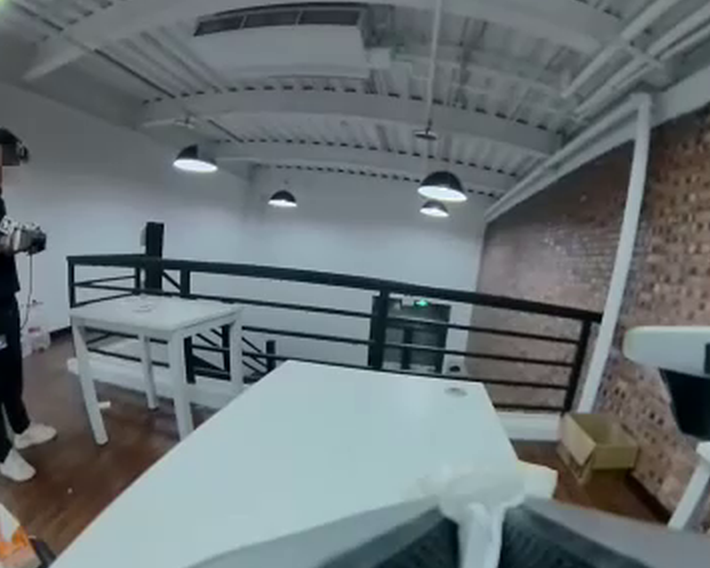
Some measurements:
Operator: The surface at (485, 75) closer than the surface at (323, 85)?
1. Yes 2. No
Robot: 1
Operator: How far away does the surface at (231, 501) sit from the point where this was shot?
1. 0.34 m 2. 0.19 m
Robot: 1
Operator: Estimate how far from the lens the surface at (551, 349) is.
1. 2.29 m 2. 1.39 m
Robot: 1
Operator: From the camera, how far is the surface at (333, 81)?
1. 0.90 m 2. 2.04 m 3. 3.08 m 4. 1.35 m
Robot: 3
Operator: i need the depth for the surface at (489, 75)
1. 1.34 m 2. 3.83 m 3. 2.27 m 4. 0.80 m
Robot: 3
Operator: Depth estimate for the surface at (227, 161), please.
1. 3.68 m 2. 2.39 m 3. 1.56 m 4. 5.66 m
Robot: 4
Operator: Give the 3D distance separating the surface at (485, 75) and the surface at (333, 81).
1. 6.76 m 2. 14.19 m 3. 1.53 m 4. 3.22 m
Robot: 3
